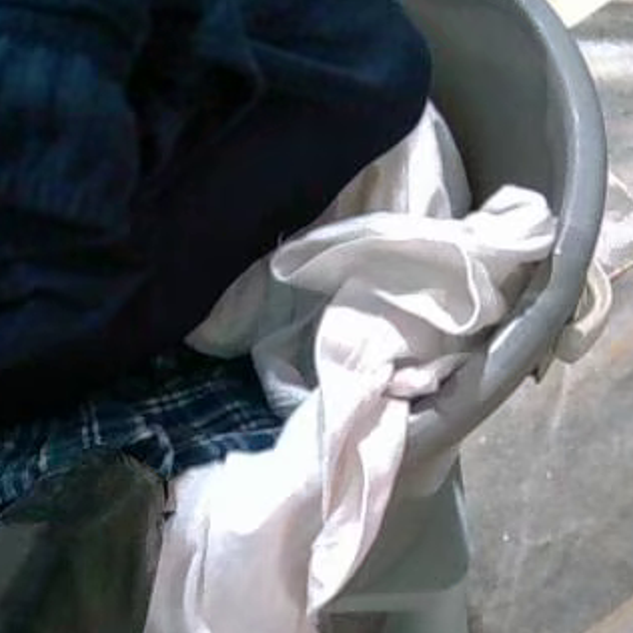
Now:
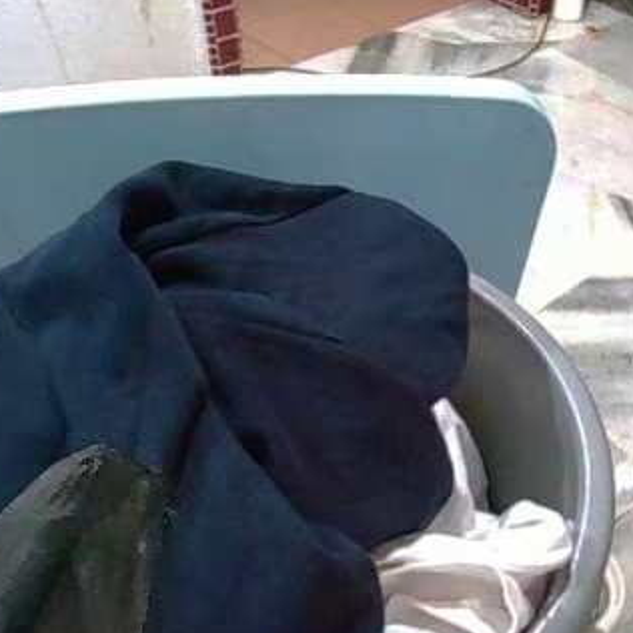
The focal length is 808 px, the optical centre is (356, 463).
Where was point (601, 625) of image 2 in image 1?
[581, 328]
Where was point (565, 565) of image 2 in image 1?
[545, 258]
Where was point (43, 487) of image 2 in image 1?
on the gripper
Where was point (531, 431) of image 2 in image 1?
[520, 122]
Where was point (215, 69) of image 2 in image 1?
out of view
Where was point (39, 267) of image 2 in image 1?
out of view
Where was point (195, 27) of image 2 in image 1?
out of view
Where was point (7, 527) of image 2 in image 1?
on the gripper
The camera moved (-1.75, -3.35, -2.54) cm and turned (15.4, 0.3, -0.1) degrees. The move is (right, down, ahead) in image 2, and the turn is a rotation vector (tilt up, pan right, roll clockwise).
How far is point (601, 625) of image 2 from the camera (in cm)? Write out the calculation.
Same point in image 1: (581, 328)
Lens distortion: small
With the camera's turn undone = (581, 328) rotated by (-15.4, -0.3, 0.1) degrees = (575, 547)
Parallax in y = 547 - 625 = -78 px
Pixels from centre = 547 - 463 = 84 px
Depth = (focal length × move down - pixels from centre × move ahead) / parallax = (808 × (-3.35) - 84 × (-2.54)) / (-78) = (-2706.8 - (-213.36)) / (-78) = -2493.44 / (-78) = 32.0 cm
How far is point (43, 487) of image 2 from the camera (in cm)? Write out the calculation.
Same point in image 1: it moves with the camera, so can't triangulate
Estimated depth ≈ 8.5 cm
